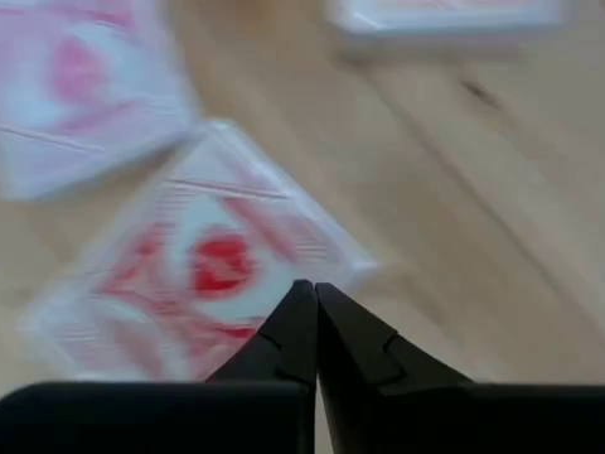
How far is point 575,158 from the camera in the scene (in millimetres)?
145

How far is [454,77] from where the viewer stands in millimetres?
145

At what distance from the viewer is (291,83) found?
14.4cm

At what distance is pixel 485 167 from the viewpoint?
0.144m

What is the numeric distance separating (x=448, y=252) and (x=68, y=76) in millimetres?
137

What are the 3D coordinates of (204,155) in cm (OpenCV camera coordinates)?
(-3.2, -2.3, 13.1)

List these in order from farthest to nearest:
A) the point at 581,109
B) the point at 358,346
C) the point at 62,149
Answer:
1. the point at 581,109
2. the point at 62,149
3. the point at 358,346

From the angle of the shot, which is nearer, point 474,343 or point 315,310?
point 315,310

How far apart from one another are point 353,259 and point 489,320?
50 millimetres

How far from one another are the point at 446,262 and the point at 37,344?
14.7 cm

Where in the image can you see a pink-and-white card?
(203, 257)

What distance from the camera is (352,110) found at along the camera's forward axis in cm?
14.4

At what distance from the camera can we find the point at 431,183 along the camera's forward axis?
0.144 metres

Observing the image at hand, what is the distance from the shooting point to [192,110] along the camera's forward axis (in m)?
0.127

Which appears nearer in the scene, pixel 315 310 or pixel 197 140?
pixel 315 310

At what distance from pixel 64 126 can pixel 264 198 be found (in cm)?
6.7

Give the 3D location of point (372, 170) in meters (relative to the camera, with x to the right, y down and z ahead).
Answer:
(0.024, -0.019, 0.144)

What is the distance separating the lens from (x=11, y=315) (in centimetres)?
14.0
